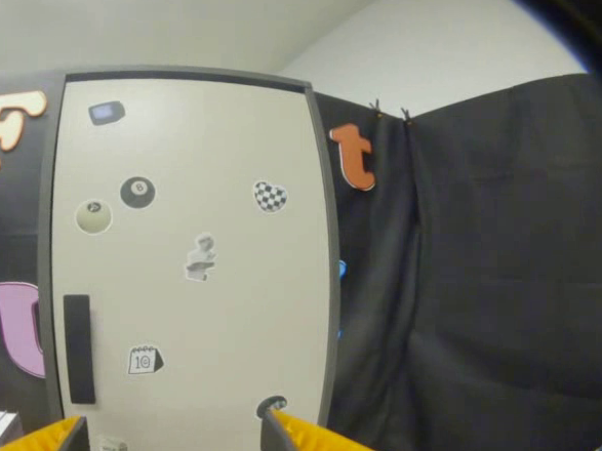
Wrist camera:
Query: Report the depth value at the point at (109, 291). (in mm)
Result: 339 mm.
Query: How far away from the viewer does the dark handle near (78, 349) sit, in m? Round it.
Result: 0.30 m.
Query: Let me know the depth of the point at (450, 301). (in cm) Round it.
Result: 104 cm.
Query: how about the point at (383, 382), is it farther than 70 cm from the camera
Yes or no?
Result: Yes.
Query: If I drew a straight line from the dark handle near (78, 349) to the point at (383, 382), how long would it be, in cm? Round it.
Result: 110 cm.
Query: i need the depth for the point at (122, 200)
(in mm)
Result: 370 mm.
